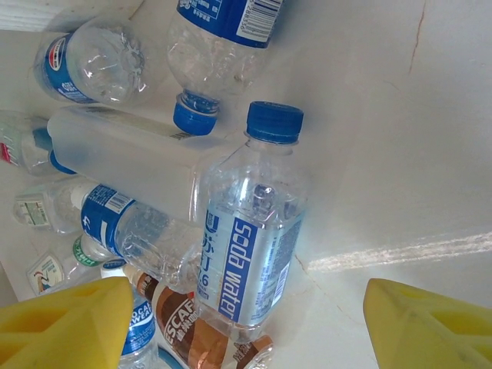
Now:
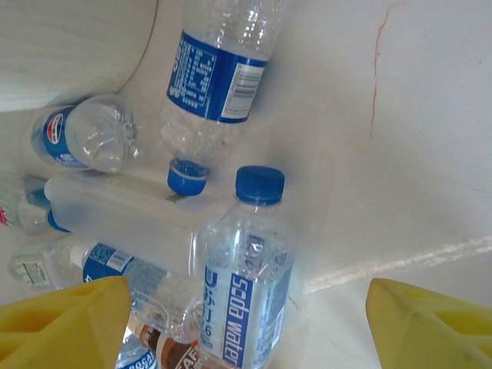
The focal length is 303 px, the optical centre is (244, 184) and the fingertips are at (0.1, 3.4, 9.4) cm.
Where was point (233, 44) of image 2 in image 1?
out of view
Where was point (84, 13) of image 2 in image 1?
out of view
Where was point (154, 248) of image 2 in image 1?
[154, 190]
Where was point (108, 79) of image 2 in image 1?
[115, 2]
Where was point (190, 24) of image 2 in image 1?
out of view
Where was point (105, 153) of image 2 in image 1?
[108, 80]
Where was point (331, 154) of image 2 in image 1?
[360, 93]
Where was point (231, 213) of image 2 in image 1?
[240, 152]
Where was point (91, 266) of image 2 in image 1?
[89, 207]
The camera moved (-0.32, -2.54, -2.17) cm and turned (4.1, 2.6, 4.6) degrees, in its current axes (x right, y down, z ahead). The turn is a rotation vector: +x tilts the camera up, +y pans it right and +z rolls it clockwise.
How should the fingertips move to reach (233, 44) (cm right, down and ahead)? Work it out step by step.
Match in image 1: out of view, so can't triangulate
Depth ≈ 16.6 cm
Right of the camera = (x − centre x) × depth ÷ focal length = (233 − 244) × 16.6 ÷ 303 = -0.6 cm
Down from the camera = (y − centre y) × depth ÷ focal length = (44 − 184) × 16.6 ÷ 303 = -7.7 cm
Offset = (right, down, depth) − fingertips = (-0.6, -7.7, 16.6) − (0.1, 3.4, 9.4) = (-0.7, -11.1, 7.2) cm
If I closed now, would that point be between the fingertips? no
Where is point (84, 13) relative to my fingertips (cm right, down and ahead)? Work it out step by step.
Match in image 1: out of view, so can't triangulate
Depth ≈ 19.6 cm
Right of the camera ≈ -10.5 cm
Down from the camera ≈ -11.2 cm
Offset = (right, down, depth) − fingertips = (-10.5, -11.2, 19.6) − (0.1, 3.4, 9.4) = (-10.6, -14.6, 10.2) cm
If I closed now, would that point be between the fingertips? no
